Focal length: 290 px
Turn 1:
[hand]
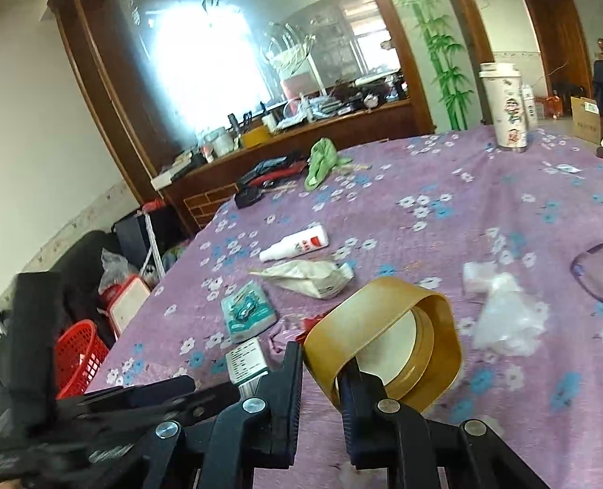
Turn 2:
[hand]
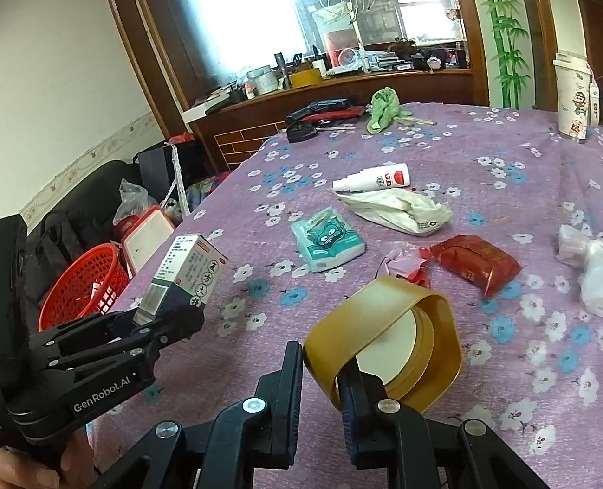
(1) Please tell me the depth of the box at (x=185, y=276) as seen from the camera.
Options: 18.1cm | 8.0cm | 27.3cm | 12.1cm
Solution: 18.1cm
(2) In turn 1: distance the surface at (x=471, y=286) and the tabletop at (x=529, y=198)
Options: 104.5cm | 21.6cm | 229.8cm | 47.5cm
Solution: 21.6cm
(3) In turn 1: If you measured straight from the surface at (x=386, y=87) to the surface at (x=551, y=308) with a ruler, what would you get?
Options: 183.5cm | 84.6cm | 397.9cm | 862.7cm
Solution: 84.6cm
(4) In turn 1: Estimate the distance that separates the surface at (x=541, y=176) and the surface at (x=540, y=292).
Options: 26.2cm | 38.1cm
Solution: 26.2cm
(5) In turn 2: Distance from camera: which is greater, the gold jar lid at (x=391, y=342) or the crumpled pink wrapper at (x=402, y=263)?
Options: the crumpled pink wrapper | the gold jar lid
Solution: the crumpled pink wrapper
